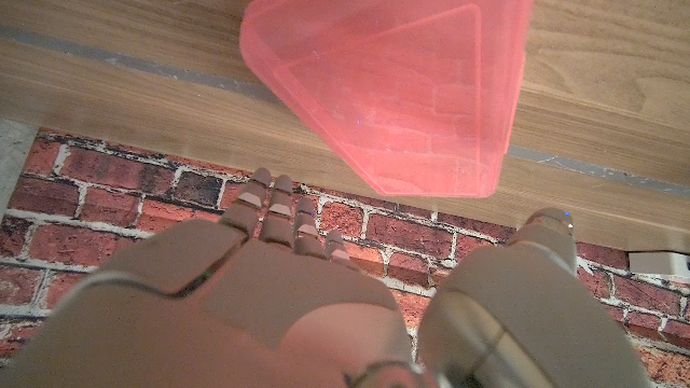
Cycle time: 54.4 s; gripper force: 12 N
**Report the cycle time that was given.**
The cycle time is 54.4 s.

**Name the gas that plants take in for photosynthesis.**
Carbon dioxide

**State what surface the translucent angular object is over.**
The translucent angular object is over a wood-grain surface.

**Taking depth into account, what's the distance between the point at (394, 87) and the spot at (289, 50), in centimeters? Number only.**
4.8

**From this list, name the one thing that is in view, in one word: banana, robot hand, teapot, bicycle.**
Hand

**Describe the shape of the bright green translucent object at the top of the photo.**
It's pinkish-red, not green, and angular.

